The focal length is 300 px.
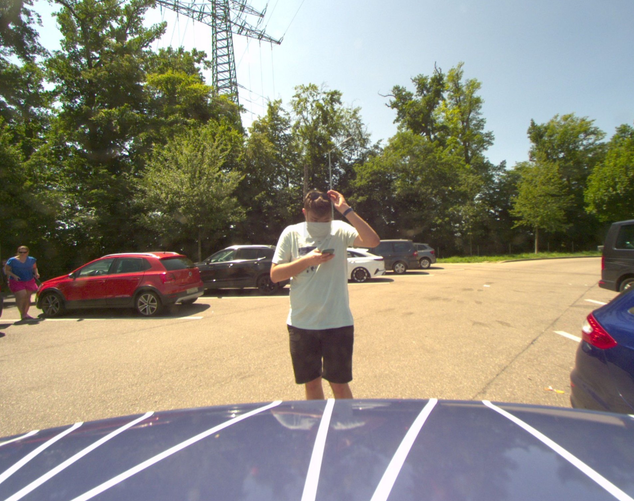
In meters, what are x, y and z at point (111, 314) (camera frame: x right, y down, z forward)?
(-4.60, 1.45, 7.10)

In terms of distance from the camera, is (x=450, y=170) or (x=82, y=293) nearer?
(x=82, y=293)

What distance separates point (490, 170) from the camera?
38.6 metres

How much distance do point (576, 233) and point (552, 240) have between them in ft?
9.94

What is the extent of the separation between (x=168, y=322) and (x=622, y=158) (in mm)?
34468

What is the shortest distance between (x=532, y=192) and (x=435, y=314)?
24640 mm

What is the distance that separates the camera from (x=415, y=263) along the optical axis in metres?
14.4

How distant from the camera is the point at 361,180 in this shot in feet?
90.8

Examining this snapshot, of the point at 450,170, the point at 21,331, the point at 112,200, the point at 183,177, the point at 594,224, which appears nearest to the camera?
the point at 21,331

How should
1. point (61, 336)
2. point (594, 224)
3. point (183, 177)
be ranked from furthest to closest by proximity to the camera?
point (594, 224)
point (183, 177)
point (61, 336)

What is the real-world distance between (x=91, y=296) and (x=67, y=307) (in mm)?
663

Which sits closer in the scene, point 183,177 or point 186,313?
point 186,313

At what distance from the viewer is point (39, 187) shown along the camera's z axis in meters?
13.5

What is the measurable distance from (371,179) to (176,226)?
1693cm

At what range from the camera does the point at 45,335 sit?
21.3 feet

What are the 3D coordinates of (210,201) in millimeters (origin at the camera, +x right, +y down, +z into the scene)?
(-5802, -2699, 17025)

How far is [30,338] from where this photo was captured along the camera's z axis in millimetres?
6319

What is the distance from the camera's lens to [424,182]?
30604 millimetres

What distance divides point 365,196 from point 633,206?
854 inches

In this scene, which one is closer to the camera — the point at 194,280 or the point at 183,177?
the point at 194,280

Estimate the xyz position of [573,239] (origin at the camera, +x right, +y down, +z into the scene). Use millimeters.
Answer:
(30829, -1363, 34601)

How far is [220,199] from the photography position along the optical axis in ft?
54.6

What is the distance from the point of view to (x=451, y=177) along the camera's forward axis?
27.4 meters
